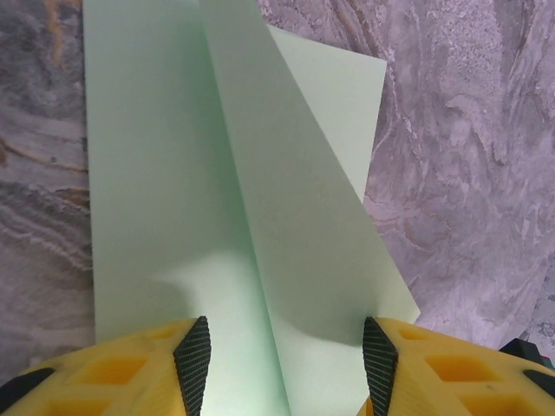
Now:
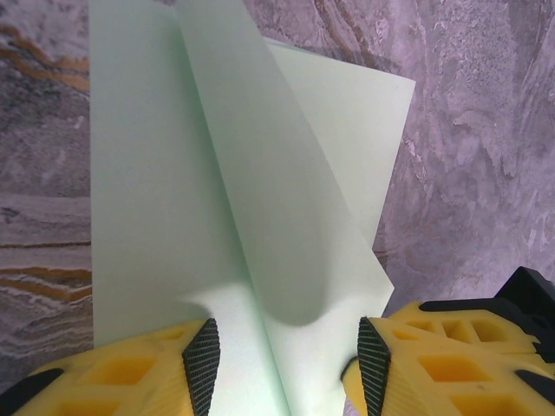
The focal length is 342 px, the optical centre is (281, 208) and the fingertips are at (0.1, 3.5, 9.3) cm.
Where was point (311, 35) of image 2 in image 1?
[321, 15]
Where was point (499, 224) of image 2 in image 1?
[493, 210]
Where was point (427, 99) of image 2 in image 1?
[421, 80]
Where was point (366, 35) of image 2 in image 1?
[367, 19]
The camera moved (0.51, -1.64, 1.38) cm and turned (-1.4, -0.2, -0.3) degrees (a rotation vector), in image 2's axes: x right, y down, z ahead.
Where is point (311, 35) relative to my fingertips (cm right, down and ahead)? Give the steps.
Same point in image 1: (321, 15)
Lens distortion: small
Without the rotation = (321, 15) rotated by (1.4, 0.2, 0.3) degrees = (324, 4)
Shift in y = 4 − 35 = -31 px
Pixels from centre = 4 − 208 = -204 px
Depth = (focal length × move down − pixels from centre × move ahead) ÷ shift = (342 × (-1.64) − (-204) × 1.38) ÷ (-31) = (-560.88 − (-281.52)) ÷ (-31) = -279.36 ÷ (-31) = 9.0 cm
Right of the camera = (x − centre x) × depth ÷ focal length = (311 − 281) × 9.0 ÷ 342 = 0.8 cm
Down from the camera = (y − centre y) × depth ÷ focal length = (35 − 208) × 9.0 ÷ 342 = -4.6 cm
From the fingertips = (right, down, depth) − fingertips = (0.8, -4.6, 9.0) − (0.1, 3.5, 9.3) = (0.7, -8.1, -0.3) cm
Is that point where the fingertips would close? no
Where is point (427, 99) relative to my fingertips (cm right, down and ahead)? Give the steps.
Same point in image 1: (421, 80)
Lens distortion: small
Without the rotation = (421, 80) rotated by (1.4, 0.2, 0.3) degrees = (424, 71)
Shift in y = 71 − 99 = -28 px
Pixels from centre = 71 − 208 = -137 px
Depth = (focal length × move down − pixels from centre × move ahead) ÷ shift = (342 × (-1.64) − (-137) × 1.38) ÷ (-28) = (-560.88 − (-189.06)) ÷ (-28) = -371.82 ÷ (-28) = 13.3 cm
Right of the camera = (x − centre x) × depth ÷ focal length = (427 − 281) × 13.3 ÷ 342 = 5.7 cm
Down from the camera = (y − centre y) × depth ÷ focal length = (99 − 208) × 13.3 ÷ 342 = -4.2 cm
From the fingertips = (right, down, depth) − fingertips = (5.7, -4.2, 13.3) − (0.1, 3.5, 9.3) = (5.6, -7.7, 4.0) cm
Is that point where the fingertips would close? no
